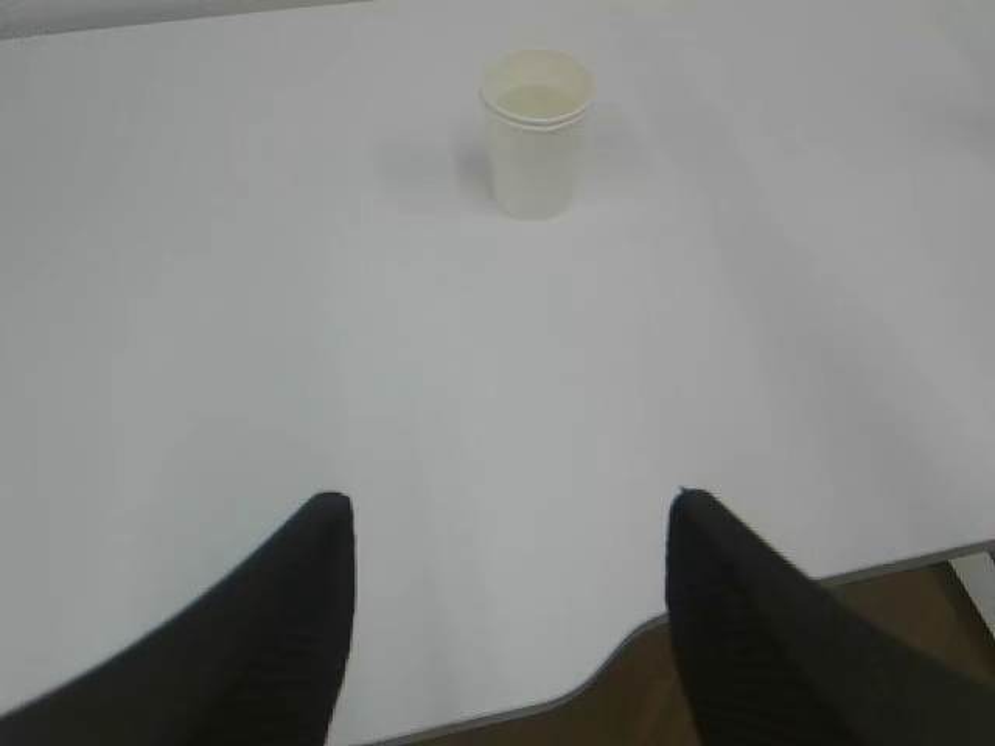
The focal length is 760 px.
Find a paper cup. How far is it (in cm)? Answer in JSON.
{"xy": [534, 92], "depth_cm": 51.4}
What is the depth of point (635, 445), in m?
0.406
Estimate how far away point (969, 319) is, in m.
0.457
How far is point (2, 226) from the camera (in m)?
0.511
